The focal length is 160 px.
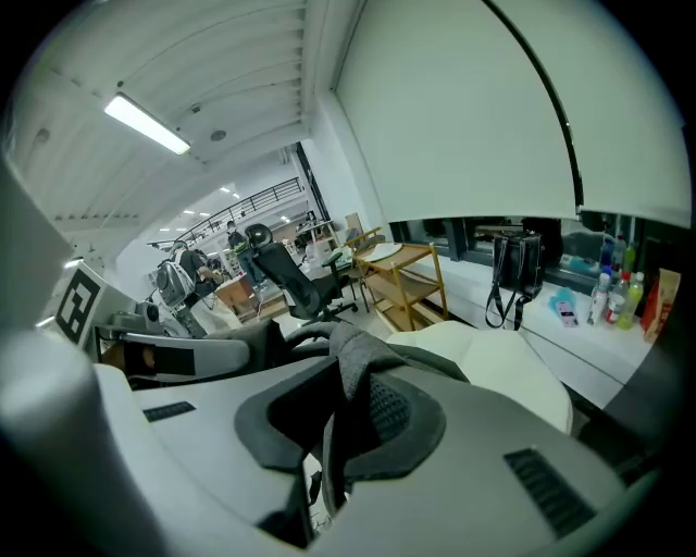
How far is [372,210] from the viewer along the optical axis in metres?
1.774

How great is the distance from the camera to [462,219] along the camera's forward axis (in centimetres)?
100.9

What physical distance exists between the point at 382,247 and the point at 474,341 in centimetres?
74.9

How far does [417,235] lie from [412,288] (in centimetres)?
120.9

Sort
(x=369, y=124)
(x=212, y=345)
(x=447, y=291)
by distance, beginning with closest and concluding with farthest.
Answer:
(x=212, y=345), (x=447, y=291), (x=369, y=124)

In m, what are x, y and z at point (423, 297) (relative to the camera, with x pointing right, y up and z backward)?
(0.399, -0.121, -0.802)

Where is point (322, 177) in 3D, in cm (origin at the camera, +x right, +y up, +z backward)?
(-45.1, 182.2, -284.8)

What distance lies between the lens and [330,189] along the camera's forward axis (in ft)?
8.935

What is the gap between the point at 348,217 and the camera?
2.399m

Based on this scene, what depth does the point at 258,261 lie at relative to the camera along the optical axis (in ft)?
3.769

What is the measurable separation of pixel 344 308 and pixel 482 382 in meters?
1.361

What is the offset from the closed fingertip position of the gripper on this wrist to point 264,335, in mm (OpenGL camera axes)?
(-68, -4, -31)

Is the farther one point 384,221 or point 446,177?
point 384,221

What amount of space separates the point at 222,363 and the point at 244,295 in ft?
8.968

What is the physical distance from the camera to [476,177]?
2.126ft

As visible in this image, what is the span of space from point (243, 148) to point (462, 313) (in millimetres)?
3568

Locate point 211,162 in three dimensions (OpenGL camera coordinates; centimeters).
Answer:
(-223.2, 184.8, -195.7)

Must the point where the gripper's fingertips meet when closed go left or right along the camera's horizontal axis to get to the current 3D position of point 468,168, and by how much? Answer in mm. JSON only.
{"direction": "right", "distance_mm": 651}

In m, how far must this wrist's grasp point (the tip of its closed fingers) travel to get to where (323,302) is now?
1.192

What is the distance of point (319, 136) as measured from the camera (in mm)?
1937

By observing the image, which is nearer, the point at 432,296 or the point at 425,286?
the point at 425,286

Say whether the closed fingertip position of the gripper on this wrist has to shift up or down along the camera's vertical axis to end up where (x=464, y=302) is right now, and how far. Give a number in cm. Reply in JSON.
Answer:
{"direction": "down", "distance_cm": 12.6}

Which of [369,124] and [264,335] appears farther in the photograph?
[369,124]

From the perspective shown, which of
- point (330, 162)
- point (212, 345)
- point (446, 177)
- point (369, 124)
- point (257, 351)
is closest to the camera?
point (212, 345)

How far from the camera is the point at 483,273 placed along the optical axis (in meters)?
0.846

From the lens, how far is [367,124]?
1225mm

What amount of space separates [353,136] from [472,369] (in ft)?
7.119
